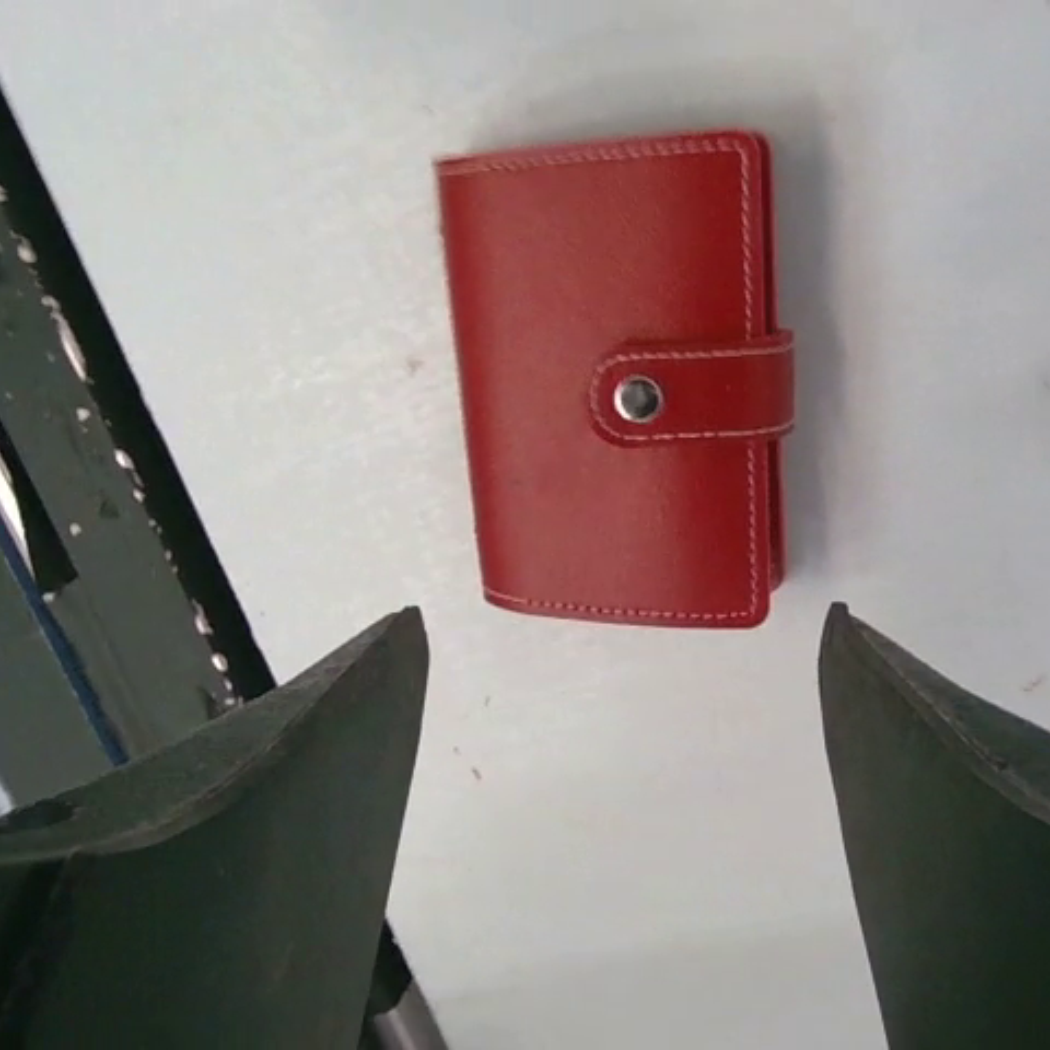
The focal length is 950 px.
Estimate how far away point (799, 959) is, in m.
0.26
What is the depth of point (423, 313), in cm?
23.6
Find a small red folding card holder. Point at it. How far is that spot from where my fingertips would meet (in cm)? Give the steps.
Where the fingertips would meet: at (619, 632), depth: about 14.9 cm
Small red folding card holder: at (624, 351), depth: about 19.7 cm
Ahead = object depth - fingertip depth = 19.7 - 14.9 = 4.8 cm
Right of the fingertips: about 0.1 cm
Down from the fingertips: about -5.3 cm
Straight-line distance = sqrt(ahead^2 + right^2 + down^2) = sqrt(4.8^2 + 0.1^2 + (-5.3)^2) = 7.2 cm
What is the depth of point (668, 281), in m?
0.19
